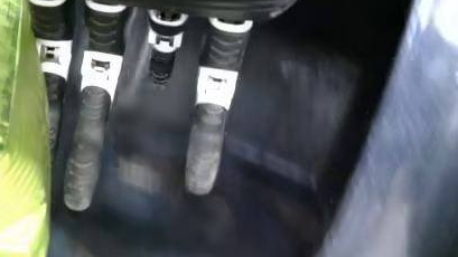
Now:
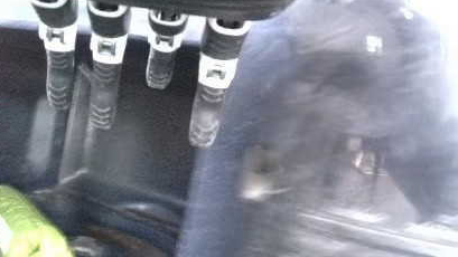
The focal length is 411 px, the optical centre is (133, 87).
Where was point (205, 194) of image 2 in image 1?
[415, 78]
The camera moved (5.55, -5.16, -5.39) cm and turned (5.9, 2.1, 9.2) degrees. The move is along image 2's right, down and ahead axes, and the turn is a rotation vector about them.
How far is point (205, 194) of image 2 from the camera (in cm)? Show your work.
Same point in image 1: (415, 78)
Lens distortion: too large to triangulate
Estimated depth ≈ 17.1 cm
